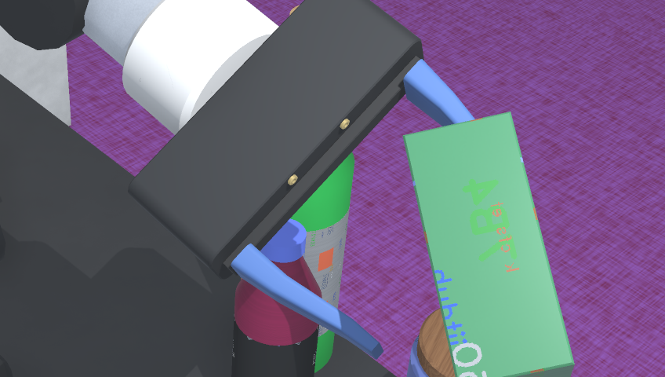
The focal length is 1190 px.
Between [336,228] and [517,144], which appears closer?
[517,144]

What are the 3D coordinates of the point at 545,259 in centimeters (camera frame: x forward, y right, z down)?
(41.8, 7.5, 2.5)

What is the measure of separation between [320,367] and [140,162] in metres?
1.538

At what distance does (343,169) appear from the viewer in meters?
0.822

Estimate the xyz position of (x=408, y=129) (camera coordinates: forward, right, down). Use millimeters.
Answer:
(2581, 164, -127)

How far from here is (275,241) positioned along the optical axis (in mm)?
768

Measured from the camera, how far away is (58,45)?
0.567 meters

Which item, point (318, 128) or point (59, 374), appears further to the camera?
point (59, 374)

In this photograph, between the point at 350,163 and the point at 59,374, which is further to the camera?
the point at 59,374

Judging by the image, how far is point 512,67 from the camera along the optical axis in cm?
282.0

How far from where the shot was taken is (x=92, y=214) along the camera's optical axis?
3.476 ft

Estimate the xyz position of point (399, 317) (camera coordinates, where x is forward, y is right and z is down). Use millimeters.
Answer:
(2121, 120, 230)

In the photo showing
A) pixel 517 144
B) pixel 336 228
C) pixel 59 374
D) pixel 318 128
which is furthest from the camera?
pixel 59 374

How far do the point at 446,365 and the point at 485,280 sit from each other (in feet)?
1.150

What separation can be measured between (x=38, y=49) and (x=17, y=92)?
645 mm

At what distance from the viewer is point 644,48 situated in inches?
115.75

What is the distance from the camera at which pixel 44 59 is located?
2.344 meters

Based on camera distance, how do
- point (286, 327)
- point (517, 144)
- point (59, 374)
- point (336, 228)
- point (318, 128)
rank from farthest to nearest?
point (59, 374) → point (336, 228) → point (286, 327) → point (318, 128) → point (517, 144)

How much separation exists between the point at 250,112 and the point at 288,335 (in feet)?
0.977

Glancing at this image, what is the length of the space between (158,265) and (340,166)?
261 millimetres

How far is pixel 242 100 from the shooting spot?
20.87 inches

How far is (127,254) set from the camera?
102.2 cm

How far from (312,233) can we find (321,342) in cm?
11.8
